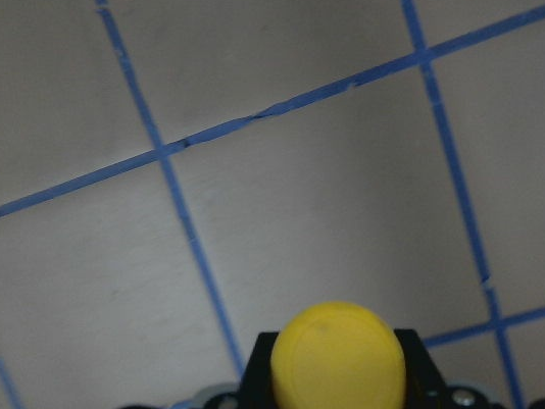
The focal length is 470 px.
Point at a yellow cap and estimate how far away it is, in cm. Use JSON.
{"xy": [337, 359], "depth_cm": 13.2}
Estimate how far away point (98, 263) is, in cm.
45.7
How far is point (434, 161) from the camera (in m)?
0.399
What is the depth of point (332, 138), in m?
0.406
